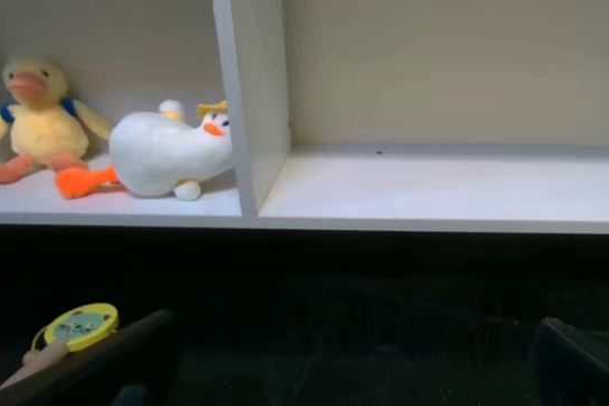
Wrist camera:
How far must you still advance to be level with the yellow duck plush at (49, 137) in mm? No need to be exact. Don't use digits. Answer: two hundred seventy millimetres
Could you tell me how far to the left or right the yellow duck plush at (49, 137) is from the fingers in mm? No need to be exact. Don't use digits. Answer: left three hundred seven millimetres
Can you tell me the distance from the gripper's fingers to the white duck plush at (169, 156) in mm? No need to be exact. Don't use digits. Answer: two hundred sixty-two millimetres
